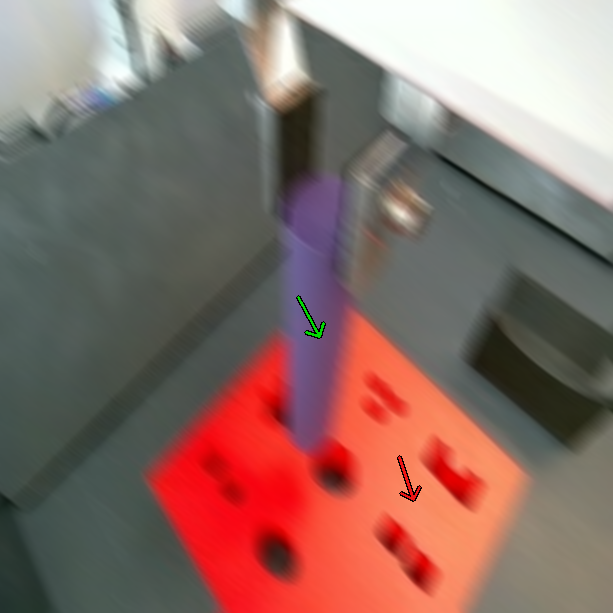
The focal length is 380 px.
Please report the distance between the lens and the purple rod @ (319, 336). From where the picture was taken, the purple rod @ (319, 336) is about 17.8 centimetres away.
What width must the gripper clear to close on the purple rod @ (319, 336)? The purple rod @ (319, 336) has a width of 3.0 centimetres.
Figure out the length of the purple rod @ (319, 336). In real life, the purple rod @ (319, 336) is about 15.9 centimetres long.
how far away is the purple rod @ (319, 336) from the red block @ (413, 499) The real-world distance between the red block @ (413, 499) and the purple rod @ (319, 336) is approximately 19.3 centimetres.
